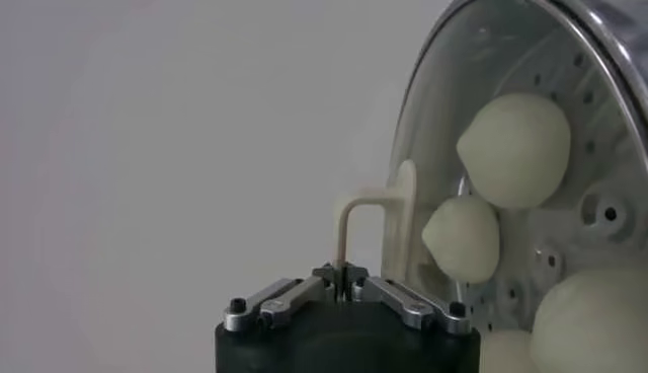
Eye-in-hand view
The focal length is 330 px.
depth from camera for pixel (170, 60)
(Unit: inches)
Answer: 18.7 inches from the camera.
Which one is closer to the lens, pixel (81, 91) or the cream-white dough baozi at (513, 150), in this image? Write "unknown" for anything that's not in the picture.
Answer: The cream-white dough baozi at (513, 150), it seems.
